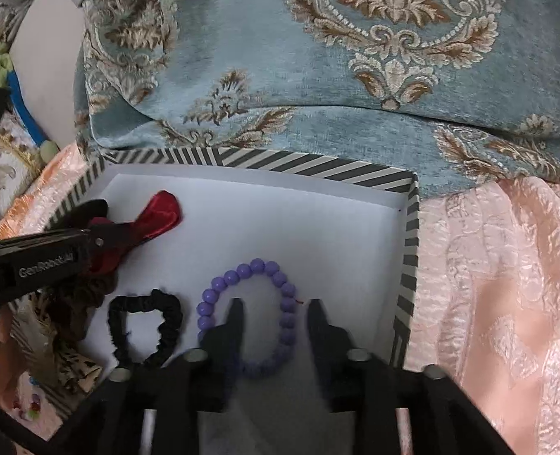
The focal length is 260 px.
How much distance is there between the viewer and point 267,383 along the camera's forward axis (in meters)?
0.116

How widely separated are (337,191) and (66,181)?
422 millimetres

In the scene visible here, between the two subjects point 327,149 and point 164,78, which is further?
point 164,78

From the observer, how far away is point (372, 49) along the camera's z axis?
0.177 metres

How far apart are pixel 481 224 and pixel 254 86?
0.235m

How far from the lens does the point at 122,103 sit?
28.5 cm

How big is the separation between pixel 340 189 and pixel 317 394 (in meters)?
0.132

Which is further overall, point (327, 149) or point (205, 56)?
point (205, 56)

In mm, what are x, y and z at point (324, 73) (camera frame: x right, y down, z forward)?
(41, -142, 202)

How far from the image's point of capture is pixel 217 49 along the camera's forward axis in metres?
0.225

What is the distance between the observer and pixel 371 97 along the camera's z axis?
7.84 inches

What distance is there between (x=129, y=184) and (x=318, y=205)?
0.205 m

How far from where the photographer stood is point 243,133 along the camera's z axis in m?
0.232

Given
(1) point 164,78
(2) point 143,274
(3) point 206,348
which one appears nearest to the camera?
(3) point 206,348

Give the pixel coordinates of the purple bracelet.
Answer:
(253, 313)

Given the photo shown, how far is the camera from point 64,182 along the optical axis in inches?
12.28

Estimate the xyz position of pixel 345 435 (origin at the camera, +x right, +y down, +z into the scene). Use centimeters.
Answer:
(3.4, 10.1, 9.2)

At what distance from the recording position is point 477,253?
0.128 meters
